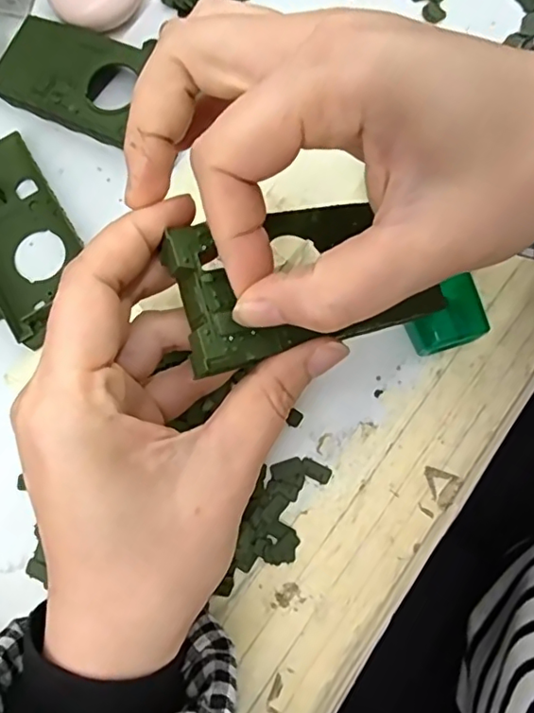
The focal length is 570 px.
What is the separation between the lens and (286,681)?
0.238 meters

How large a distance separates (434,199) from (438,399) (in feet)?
0.448

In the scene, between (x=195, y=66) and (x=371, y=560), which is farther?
(x=371, y=560)

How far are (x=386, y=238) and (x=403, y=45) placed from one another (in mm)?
44

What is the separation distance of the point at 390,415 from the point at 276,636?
0.107 m

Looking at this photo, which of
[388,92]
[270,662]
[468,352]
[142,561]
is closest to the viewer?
[388,92]

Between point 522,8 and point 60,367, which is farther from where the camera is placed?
point 522,8

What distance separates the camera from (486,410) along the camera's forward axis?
0.262 m

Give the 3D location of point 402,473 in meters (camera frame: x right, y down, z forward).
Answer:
(0.059, 0.052, 0.256)

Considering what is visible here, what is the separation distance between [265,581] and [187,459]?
0.111 metres

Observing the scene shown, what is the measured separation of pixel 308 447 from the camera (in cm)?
25.8

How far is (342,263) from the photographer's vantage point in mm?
150

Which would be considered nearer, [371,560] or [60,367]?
[60,367]

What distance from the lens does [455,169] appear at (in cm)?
13.9

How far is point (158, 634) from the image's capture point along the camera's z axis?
15.7 cm

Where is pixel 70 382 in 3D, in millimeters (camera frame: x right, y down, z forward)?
(-52, 7, 147)

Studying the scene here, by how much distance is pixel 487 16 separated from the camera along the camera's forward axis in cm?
30.0

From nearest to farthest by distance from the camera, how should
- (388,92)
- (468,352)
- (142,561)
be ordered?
(388,92) < (142,561) < (468,352)

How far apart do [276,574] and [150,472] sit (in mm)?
116

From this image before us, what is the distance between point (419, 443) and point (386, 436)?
0.049ft

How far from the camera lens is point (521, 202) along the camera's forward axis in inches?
5.76

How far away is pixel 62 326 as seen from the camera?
0.496 feet

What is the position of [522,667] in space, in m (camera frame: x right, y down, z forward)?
(0.110, 0.134, 0.255)
